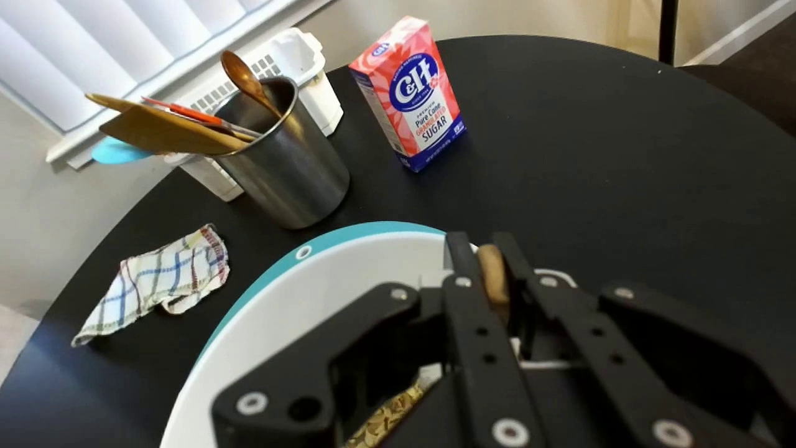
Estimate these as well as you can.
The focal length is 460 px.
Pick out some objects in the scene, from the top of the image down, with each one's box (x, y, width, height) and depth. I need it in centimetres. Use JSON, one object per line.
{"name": "white window blind", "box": [0, 0, 326, 138], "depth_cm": 76.4}
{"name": "sugar box", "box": [349, 16, 116, 156], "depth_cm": 52.8}
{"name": "wooden spoon", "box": [221, 50, 61, 69], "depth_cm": 57.5}
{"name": "metal utensil holder", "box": [214, 77, 136, 152], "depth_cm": 56.7}
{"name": "wooden spatula", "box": [85, 93, 171, 49], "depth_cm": 47.0}
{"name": "wooden spatula", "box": [100, 103, 148, 53], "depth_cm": 44.6}
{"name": "blue utensil", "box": [92, 137, 60, 27], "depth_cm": 48.1}
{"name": "plaid cloth", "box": [71, 225, 158, 122], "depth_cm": 65.7}

